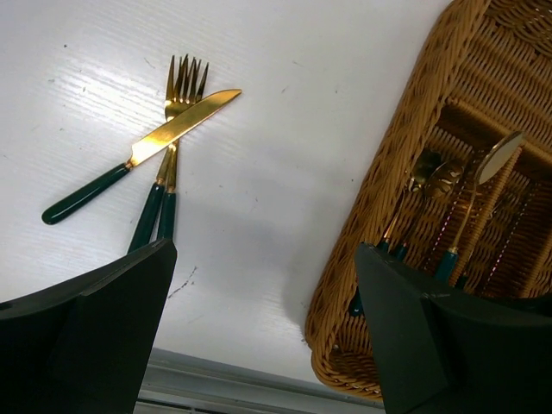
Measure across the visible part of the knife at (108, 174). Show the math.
True size ≈ 18.9 cm
Endpoints: (43, 221), (229, 90)
Size in the image = √((229 − 43)² + (221 − 90)²) = 228 px
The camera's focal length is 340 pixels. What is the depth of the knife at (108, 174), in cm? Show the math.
Depth = focal length × true size / size in the image = 340 × 18.9 / 228 = 28.2 cm
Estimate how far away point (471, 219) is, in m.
0.318
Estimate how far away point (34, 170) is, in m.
0.274
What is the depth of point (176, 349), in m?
0.329
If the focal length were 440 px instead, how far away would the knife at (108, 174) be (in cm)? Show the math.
Depth = focal length × true size / size in the image = 440 × 18.9 / 228 = 36.5 cm
